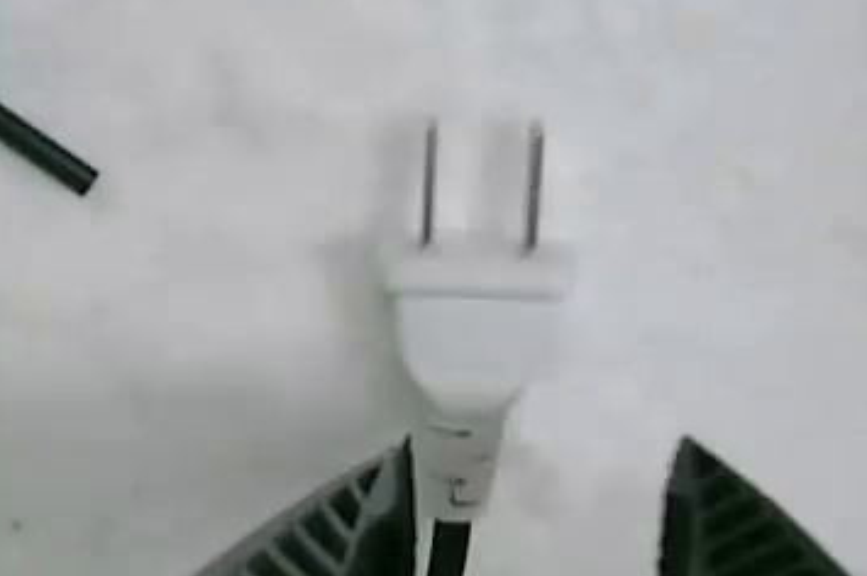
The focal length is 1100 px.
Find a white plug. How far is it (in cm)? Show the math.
Position in the image: (477, 306)
Edge pixels: (396, 322), (558, 322)
Size in pixels = 558 - 396 = 162 px
True size ~ 2.2 cm
Distance from the camera = focal length * true size / size in pixels = 1100 * 2.2 / 162 = 14.9 cm
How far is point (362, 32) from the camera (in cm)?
13.5
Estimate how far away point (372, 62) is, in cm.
13.7
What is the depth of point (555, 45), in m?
0.136
